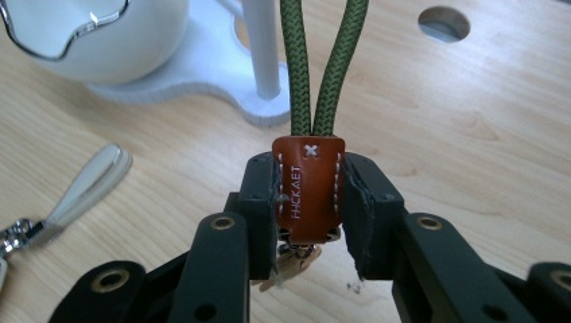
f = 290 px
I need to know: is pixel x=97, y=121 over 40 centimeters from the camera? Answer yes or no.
No
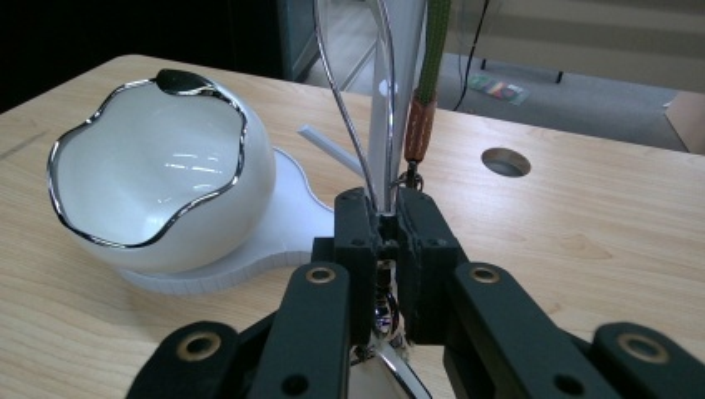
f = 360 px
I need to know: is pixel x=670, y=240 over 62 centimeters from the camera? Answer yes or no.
No
